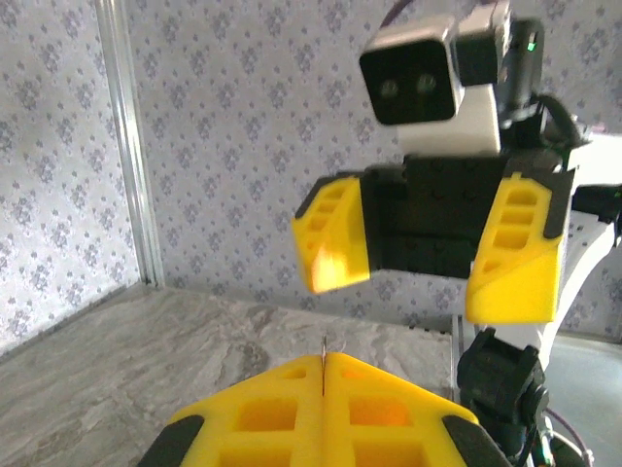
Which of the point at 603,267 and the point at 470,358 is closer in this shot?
the point at 470,358

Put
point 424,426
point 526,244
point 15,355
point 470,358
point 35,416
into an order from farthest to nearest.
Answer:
point 15,355, point 35,416, point 470,358, point 526,244, point 424,426

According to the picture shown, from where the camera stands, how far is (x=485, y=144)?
185 mm

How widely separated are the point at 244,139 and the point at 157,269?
16.63 inches

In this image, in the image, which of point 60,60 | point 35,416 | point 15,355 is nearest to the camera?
point 35,416

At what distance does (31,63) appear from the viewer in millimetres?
666

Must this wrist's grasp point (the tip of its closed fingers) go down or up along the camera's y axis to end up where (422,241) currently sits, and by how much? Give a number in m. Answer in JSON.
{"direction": "up", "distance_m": 0.031}

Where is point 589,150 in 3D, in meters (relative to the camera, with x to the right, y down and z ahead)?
(0.206, -0.063, 0.284)

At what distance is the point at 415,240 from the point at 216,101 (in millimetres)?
694

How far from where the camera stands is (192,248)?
0.93m

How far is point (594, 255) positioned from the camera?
431mm

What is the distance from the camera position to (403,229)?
21.7 centimetres

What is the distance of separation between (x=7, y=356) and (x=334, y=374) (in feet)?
2.65

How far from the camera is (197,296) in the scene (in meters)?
0.84

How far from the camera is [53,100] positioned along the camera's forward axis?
70.9 cm

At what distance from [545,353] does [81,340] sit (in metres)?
0.73

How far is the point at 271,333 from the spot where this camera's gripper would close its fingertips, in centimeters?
63.9

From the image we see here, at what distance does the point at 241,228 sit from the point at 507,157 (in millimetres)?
740

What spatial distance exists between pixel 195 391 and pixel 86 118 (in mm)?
596

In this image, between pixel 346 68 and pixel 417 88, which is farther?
pixel 346 68

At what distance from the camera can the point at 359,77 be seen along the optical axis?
69.1 centimetres

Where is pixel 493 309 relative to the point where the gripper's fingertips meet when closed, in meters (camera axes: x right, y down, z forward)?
(0.058, -0.010, 0.033)

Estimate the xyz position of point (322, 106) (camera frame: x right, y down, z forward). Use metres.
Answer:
(0.012, -0.244, 0.728)

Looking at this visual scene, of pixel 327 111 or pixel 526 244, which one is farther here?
pixel 327 111

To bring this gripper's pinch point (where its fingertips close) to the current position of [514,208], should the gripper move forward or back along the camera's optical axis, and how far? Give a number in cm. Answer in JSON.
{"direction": "forward", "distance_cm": 5.3}

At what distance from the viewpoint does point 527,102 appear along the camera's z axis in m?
0.24

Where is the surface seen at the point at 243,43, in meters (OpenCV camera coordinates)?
(-0.140, -0.371, 0.736)
